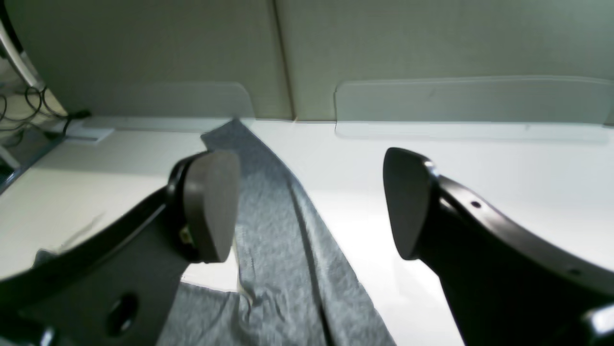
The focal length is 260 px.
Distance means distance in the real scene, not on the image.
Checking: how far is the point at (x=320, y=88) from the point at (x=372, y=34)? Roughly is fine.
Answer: 16 cm
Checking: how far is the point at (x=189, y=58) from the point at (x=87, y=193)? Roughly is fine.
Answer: 38 cm
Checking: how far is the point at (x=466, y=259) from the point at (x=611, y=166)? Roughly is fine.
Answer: 66 cm
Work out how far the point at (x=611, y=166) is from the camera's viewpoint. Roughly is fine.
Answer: 47 cm
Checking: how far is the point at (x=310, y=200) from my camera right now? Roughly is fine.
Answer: 48 cm
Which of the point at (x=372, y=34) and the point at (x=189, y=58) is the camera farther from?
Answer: The point at (x=189, y=58)
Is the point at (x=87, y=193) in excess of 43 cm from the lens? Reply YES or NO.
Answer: YES
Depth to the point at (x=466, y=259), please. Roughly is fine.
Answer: 7 cm
